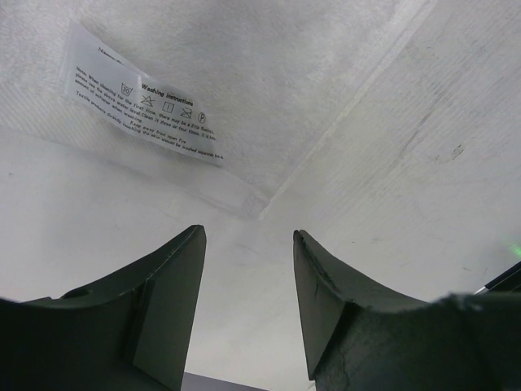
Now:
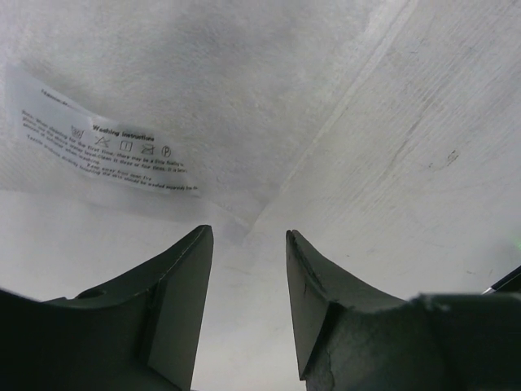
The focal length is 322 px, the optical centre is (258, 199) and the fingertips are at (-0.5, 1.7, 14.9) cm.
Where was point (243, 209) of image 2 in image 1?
[263, 183]
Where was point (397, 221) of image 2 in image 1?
[402, 211]
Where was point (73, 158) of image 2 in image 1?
[118, 115]
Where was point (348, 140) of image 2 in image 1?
[364, 126]
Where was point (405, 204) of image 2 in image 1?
[411, 195]
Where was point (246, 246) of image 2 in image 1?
[260, 222]
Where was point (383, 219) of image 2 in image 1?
[389, 208]
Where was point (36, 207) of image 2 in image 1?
[74, 162]
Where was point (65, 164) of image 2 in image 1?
[108, 121]
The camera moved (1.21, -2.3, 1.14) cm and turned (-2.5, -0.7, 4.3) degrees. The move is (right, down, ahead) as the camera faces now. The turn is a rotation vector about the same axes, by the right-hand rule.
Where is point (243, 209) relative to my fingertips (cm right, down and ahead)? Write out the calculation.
Same point in image 1: (263, 183)
Lens distortion: small
With the camera's turn undone = (263, 183) rotated by (2.5, 0.7, -4.3) degrees = (265, 168)
Parallax in y = 168 - 209 = -41 px
Pixels from centre = 168 - 199 = -31 px
Depth = (focal length × move down - pixels from centre × move ahead) / parallax = (322 × (-2.3) - (-31) × 1.14) / (-41) = (-740.6 - (-35.34)) / (-41) = -705.26 / (-41) = 17.2 cm
Right of the camera = (x - centre x) × depth / focal length = (243 - 258) × 17.2 / 322 = -0.8 cm
Down from the camera = (y - centre y) × depth / focal length = (209 - 199) × 17.2 / 322 = 0.5 cm
From the fingertips = (right, down, depth) - fingertips = (-0.8, 0.5, 17.2) - (-0.5, 1.7, 14.9) = (-0.3, -1.2, 2.3) cm
If I closed now, would that point be between the fingertips? no
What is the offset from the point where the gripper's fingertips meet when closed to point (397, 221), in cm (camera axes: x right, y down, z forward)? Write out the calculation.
Same point in image 1: (402, 211)
Lens distortion: small
With the camera's turn undone = (402, 211) rotated by (2.5, 0.7, -4.3) degrees = (407, 186)
Parallax in y = 186 - 221 = -35 px
Pixels from centre = 186 - 199 = -13 px
Depth = (focal length × move down - pixels from centre × move ahead) / parallax = (322 × (-2.3) - (-13) × 1.14) / (-35) = (-740.6 - (-14.82)) / (-35) = -725.78 / (-35) = 20.7 cm
Right of the camera = (x - centre x) × depth / focal length = (397 - 258) × 20.7 / 322 = 8.9 cm
Down from the camera = (y - centre y) × depth / focal length = (221 - 199) × 20.7 / 322 = 1.4 cm
From the fingertips = (right, down, depth) - fingertips = (8.9, 1.4, 20.7) - (-0.5, 1.7, 14.9) = (9.4, -0.3, 5.8) cm
If I closed now, would that point be between the fingertips? no
